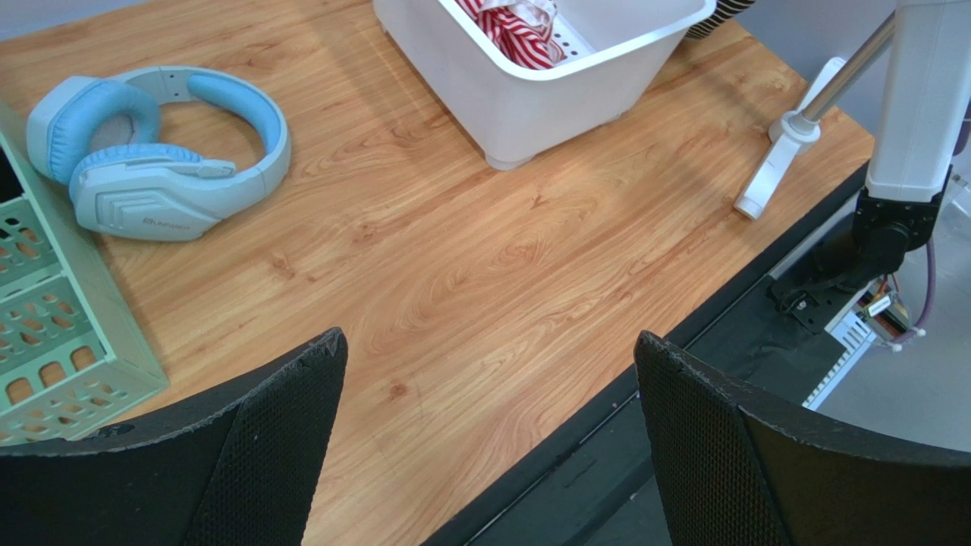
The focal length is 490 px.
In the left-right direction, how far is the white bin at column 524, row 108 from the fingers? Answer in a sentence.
I need to move sideways to line up with the white bin at column 524, row 108, and the move is 2.8 cm to the right.
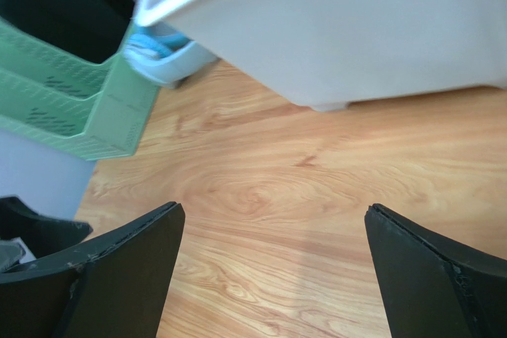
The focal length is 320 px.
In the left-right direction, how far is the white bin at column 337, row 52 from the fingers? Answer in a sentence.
I need to move sideways to line up with the white bin at column 337, row 52, and the move is 4.1 cm to the right.
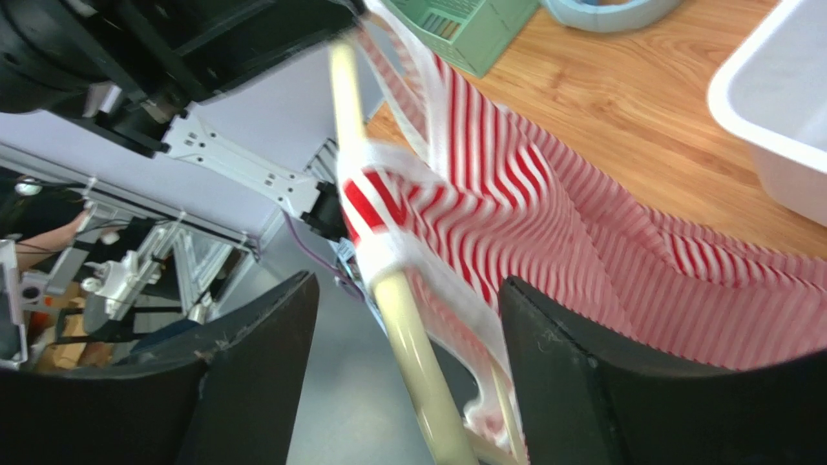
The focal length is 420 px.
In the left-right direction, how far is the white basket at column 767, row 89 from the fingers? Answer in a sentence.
I need to move sideways to line up with the white basket at column 767, row 89, and the move is 27.0 cm to the right.
